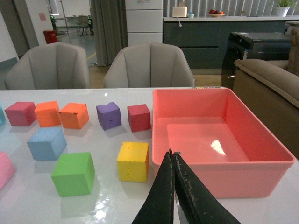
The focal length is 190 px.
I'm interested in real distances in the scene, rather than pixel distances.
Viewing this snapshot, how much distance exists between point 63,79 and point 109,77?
30.3 cm

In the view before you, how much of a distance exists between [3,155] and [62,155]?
5.30 inches

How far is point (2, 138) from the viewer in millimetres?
557

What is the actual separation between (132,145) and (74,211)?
171 mm

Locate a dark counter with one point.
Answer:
[210,42]

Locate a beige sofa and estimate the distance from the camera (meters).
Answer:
(271, 81), 1.235 meters

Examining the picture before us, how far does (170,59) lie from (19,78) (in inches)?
34.09

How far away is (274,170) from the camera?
32.3 centimetres

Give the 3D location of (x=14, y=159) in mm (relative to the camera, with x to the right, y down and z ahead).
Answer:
(-354, 117, 481)

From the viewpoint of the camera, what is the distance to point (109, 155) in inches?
19.26

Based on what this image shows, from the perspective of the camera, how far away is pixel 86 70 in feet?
3.376

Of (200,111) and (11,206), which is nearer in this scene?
(11,206)

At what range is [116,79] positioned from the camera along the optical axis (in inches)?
39.40

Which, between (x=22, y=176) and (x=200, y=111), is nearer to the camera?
(x=22, y=176)

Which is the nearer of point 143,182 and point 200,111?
point 143,182

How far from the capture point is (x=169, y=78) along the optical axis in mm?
1051

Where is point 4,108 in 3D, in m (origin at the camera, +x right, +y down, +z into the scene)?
(-0.580, -0.021, 0.735)

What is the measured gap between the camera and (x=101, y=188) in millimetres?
399

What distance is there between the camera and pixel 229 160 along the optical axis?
0.459m
